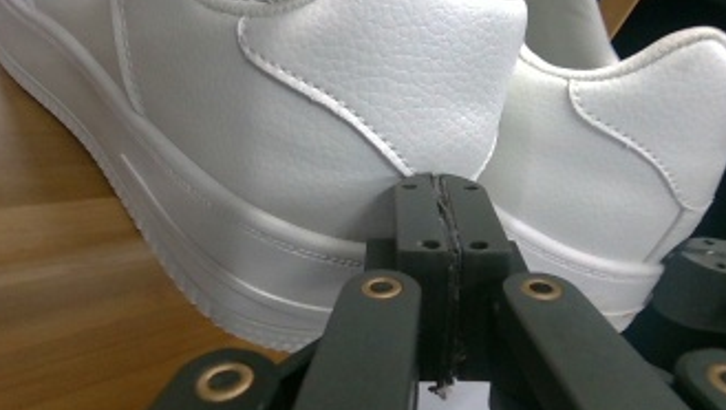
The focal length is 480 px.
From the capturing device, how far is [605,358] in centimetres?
5.8

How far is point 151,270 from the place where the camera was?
1.195ft

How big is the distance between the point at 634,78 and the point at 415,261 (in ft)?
0.304

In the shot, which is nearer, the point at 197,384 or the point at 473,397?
the point at 197,384

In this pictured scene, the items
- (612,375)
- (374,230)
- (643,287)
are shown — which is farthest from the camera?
(643,287)

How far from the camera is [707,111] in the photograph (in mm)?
127

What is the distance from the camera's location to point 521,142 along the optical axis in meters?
0.128

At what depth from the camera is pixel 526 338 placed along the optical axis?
63 mm

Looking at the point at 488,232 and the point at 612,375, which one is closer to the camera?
the point at 612,375

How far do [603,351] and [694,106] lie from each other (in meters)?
0.102

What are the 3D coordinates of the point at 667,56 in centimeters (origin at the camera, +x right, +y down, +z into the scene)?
(8.3, -4.1, 12.4)

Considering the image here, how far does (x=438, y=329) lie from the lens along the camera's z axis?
0.082m

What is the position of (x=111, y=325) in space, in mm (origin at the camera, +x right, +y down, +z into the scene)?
(-162, 78, 319)

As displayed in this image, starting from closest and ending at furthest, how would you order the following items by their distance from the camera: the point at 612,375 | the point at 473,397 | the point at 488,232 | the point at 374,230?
1. the point at 612,375
2. the point at 488,232
3. the point at 374,230
4. the point at 473,397

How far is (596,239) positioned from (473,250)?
81 millimetres

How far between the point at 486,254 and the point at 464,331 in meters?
0.014

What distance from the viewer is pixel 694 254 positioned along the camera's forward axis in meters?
0.146

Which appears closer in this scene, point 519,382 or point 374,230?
point 519,382

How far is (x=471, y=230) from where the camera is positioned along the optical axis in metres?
0.088

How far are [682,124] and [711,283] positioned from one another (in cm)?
5.2

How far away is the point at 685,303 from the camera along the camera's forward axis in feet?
0.475

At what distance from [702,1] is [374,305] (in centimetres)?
120.7

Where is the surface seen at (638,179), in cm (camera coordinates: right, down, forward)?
(8.2, -0.8, 13.6)
